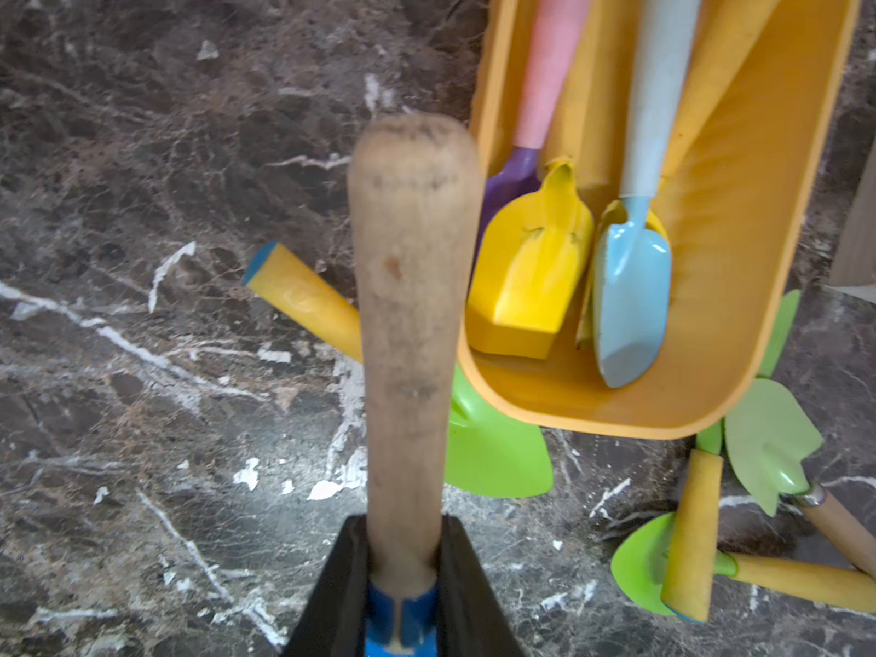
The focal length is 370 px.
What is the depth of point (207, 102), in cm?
18.8
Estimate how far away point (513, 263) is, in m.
0.196
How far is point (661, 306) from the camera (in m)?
0.215
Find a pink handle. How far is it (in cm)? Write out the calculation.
Location: (552, 69)
Edge pixels: (525, 67), (566, 76)
Size in the image = √((566 − 525)² + (76 − 67)²) = 42 px
Physical size ≈ 2.0 cm
Distance from the camera = focal length × physical size / size in the image = 370 × 2.0 / 42 = 17.6 cm
